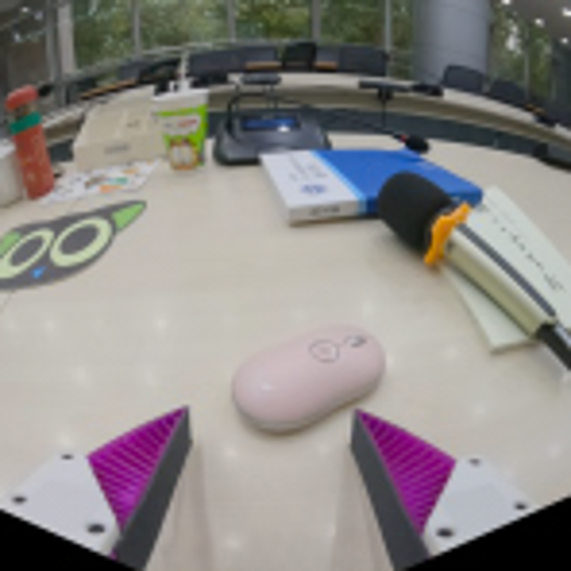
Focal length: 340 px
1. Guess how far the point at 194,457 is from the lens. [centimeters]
about 18.0 centimeters
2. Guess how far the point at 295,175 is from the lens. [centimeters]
about 43.7 centimeters
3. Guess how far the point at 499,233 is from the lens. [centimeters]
about 36.9 centimeters
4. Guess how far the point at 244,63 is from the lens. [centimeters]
about 213.6 centimeters
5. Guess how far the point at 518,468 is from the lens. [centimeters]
about 16.0 centimeters
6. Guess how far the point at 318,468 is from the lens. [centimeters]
about 17.7 centimeters
